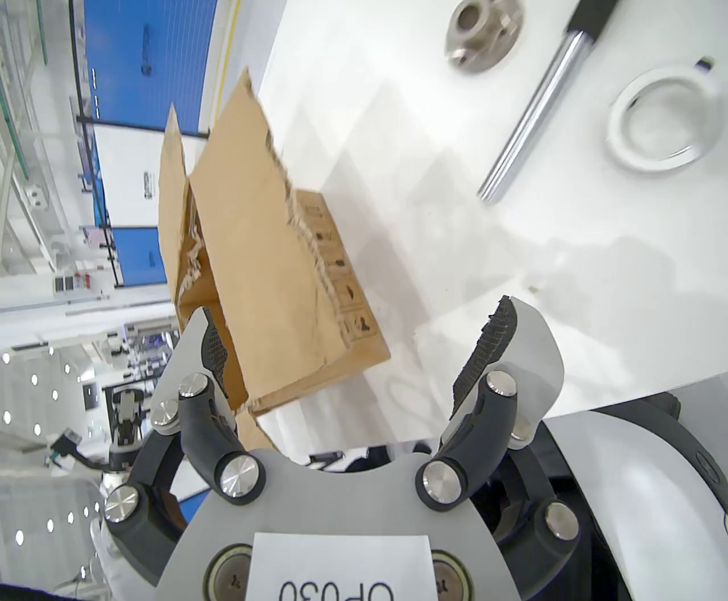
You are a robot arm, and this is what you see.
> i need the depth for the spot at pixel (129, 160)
2.688 metres
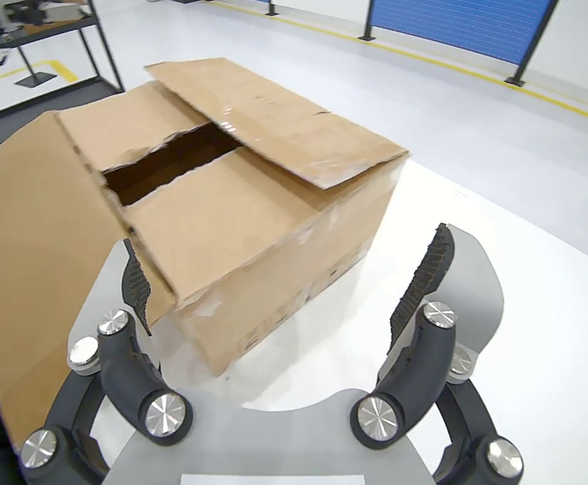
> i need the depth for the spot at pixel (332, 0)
2.749 metres
